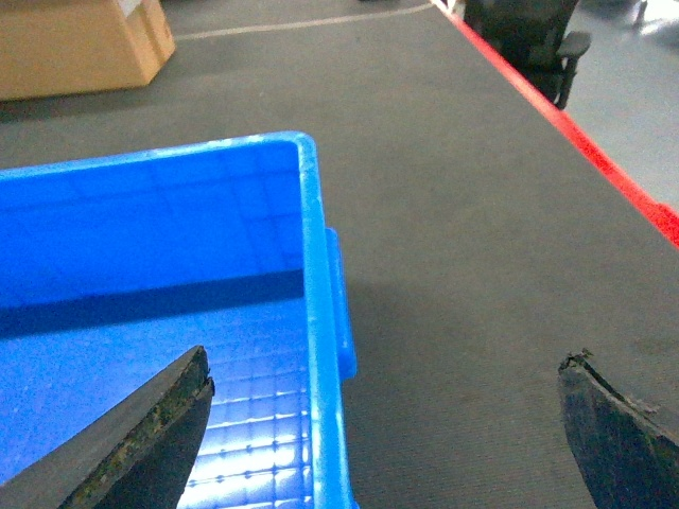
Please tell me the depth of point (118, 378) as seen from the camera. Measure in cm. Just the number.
40.0

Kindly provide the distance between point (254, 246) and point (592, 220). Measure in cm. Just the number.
40.3

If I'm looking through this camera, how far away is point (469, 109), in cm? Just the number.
76.1

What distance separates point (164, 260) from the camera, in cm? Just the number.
43.7

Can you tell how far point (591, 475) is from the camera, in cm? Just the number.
8.9

